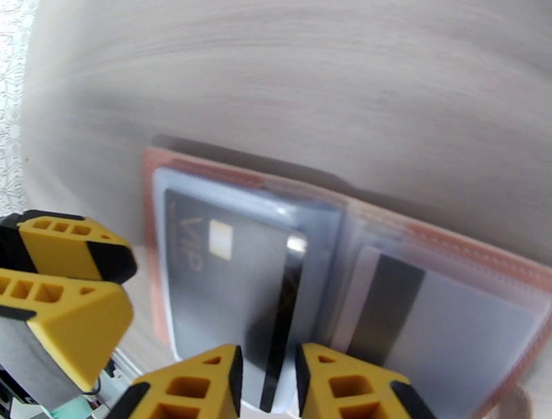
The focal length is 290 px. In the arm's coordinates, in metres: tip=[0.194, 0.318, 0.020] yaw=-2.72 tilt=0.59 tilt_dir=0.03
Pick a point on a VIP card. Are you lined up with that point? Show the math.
VIP card: pixel (221, 276)
Spot straight below the gripper: (281, 357)
Gap right in the image ≈ -0.020 m
Gap up in the image ≈ 0.030 m
Image right, in the arm's axes = (cos(yaw), sin(yaw)) = (cos(-2.72), sin(-2.72)) = (-0.912, -0.409)
Image up, in the arm's axes = (-sin(yaw), cos(yaw)) = (0.409, -0.912)
Move = gap right · image right + gap up · image up = -0.020 · (-0.912, -0.409) + 0.030 · (0.409, -0.912) = (0.031, -0.019) m
Target = tip + move = (0.194, 0.318) + (0.031, -0.019) = (0.225, 0.299) m
Length of the move = √(0.031² + (-0.019)²) = 0.036 m
Lined up (within 0.02 m)? 0.036 ≥ 0.02, so no
